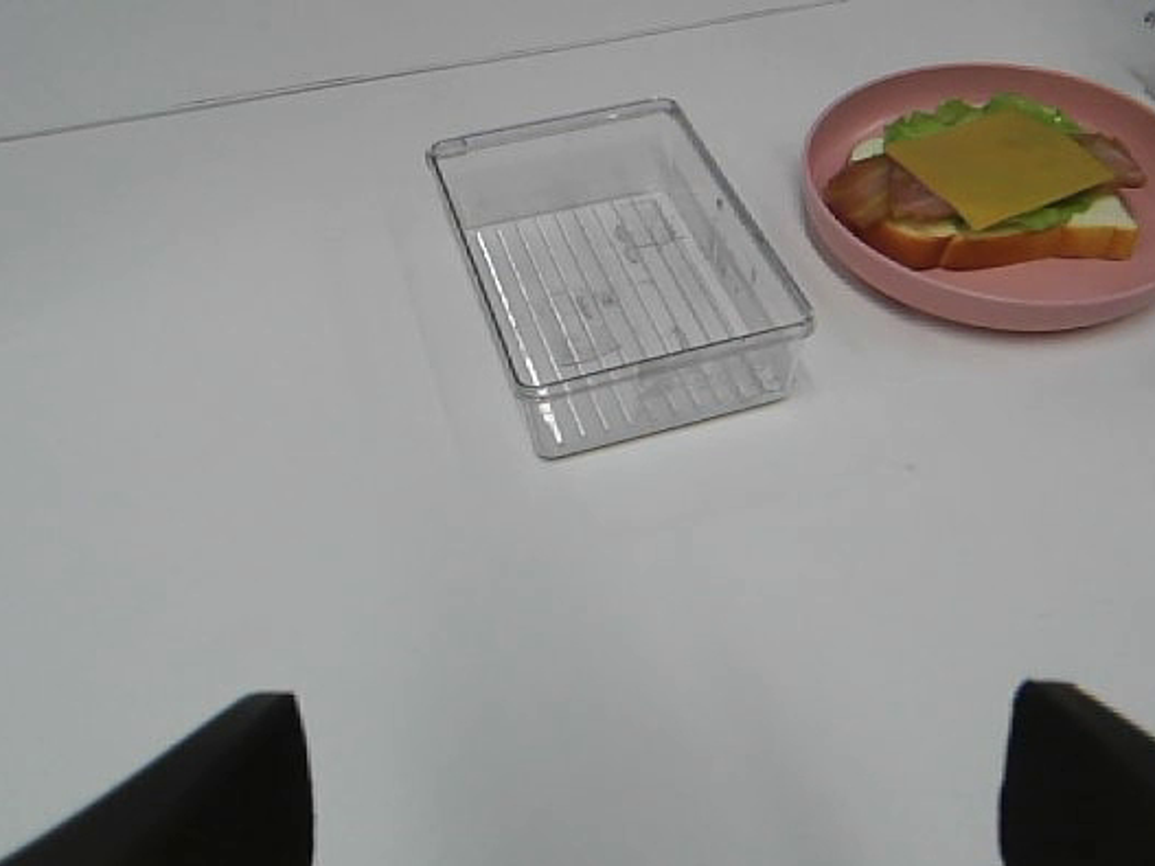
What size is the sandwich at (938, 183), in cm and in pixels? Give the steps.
Real size ~ 16.4 cm
Opposite edges: (824, 191), (1142, 171)
Apparent size = sqrt((1142 - 824)**2 + (191 - 171)**2) = 319 px
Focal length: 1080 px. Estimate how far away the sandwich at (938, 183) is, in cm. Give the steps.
Depth = focal length * real size / apparent size = 1080 * 16.4 / 319 = 55.5 cm
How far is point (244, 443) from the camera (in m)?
0.48
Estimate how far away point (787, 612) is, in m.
0.42
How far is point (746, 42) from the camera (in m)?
0.70
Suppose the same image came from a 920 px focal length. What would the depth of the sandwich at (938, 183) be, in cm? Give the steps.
Depth = focal length * real size / apparent size = 920 * 16.4 / 319 = 47.3 cm
